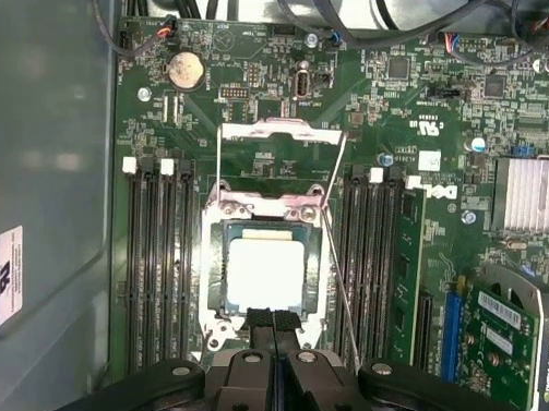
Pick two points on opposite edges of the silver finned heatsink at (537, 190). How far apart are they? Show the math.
Actual span: about 4.2 cm
Edge pixels: (535, 231), (539, 160)
Apparent span = sqrt((539 - 535)^2 + (231 - 160)^2) = 71 px
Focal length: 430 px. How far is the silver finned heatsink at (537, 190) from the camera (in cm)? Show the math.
Depth = focal length * actual span / apparent span = 430 * 4.2 / 71 = 25.4 cm
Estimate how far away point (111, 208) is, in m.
0.254
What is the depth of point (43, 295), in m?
0.171
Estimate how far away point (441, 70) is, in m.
0.253
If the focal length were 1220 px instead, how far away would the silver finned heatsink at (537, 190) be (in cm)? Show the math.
Depth = focal length * actual span / apparent span = 1220 * 4.2 / 71 = 72.2 cm
